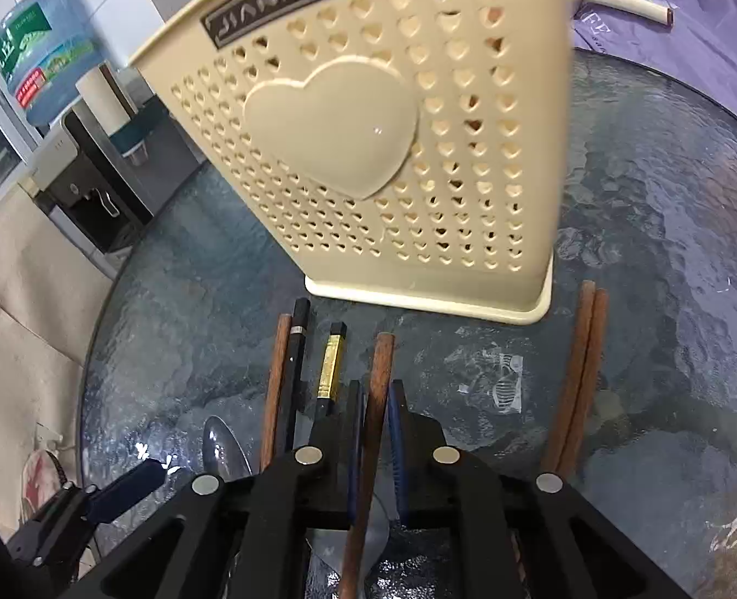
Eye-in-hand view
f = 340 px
Q: Which is nearer in depth, the cream utensil holder at (384, 129) or pixel (415, 24)?
A: pixel (415, 24)
Q: Between pixel (391, 81) and pixel (314, 215), which is at greater depth?
A: pixel (314, 215)
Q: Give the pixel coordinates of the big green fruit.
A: not in this picture
Q: Would you say pixel (498, 109) or pixel (446, 318) is farther from the camera?
A: pixel (446, 318)
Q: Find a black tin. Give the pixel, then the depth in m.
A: black tin not found
